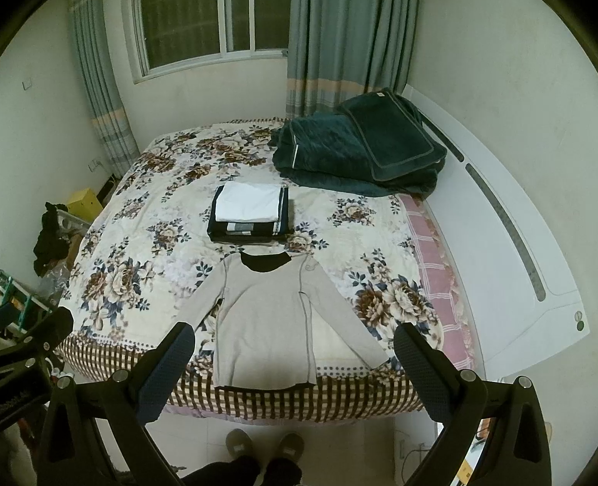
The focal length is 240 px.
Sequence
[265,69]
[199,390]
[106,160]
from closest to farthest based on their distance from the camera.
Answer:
[199,390], [265,69], [106,160]

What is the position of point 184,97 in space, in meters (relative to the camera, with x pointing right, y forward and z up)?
(-0.923, 1.480, 1.205)

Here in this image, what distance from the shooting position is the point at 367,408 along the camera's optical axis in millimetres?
449

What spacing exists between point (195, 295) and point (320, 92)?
1607mm

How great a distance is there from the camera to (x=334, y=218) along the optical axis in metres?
0.95

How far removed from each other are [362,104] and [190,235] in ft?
3.63

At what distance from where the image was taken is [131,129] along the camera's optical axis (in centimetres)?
159.6

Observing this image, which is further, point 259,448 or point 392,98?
point 392,98

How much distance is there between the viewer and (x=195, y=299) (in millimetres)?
611

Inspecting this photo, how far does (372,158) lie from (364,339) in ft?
2.58

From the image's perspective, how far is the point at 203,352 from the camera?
0.50m

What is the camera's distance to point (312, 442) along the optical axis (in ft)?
2.17

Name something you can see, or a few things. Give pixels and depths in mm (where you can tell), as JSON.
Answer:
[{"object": "folded dark green blanket", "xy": [357, 148], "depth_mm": 1016}, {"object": "flowered bedspread", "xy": [149, 240], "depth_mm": 841}, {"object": "white headboard", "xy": [507, 233]}, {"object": "beige long-sleeved shirt", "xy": [265, 322], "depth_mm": 559}]

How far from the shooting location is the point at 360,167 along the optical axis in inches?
39.70

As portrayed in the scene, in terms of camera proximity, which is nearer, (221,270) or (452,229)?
(221,270)

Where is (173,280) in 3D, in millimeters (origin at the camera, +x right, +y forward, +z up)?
(-446, 746, -131)

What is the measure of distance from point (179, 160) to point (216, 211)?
730mm

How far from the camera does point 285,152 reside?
106.8 centimetres
